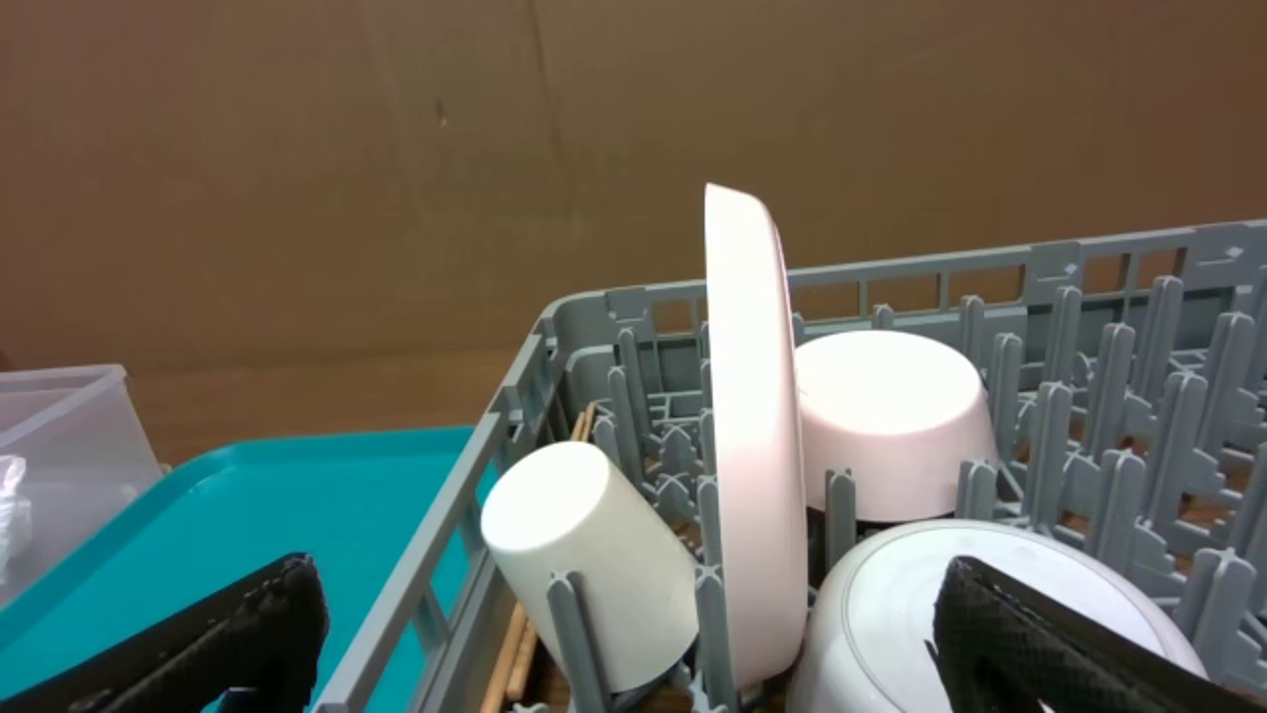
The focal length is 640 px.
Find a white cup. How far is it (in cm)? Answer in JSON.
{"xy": [569, 517], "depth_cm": 23.5}
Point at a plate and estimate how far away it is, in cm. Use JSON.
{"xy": [749, 315], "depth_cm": 17.1}
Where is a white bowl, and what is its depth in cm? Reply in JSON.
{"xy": [864, 670], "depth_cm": 17.1}
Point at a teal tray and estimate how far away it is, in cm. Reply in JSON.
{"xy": [327, 496], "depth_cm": 46.3}
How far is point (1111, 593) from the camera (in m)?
0.184
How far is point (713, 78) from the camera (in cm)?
52.8
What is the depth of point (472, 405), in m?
0.564
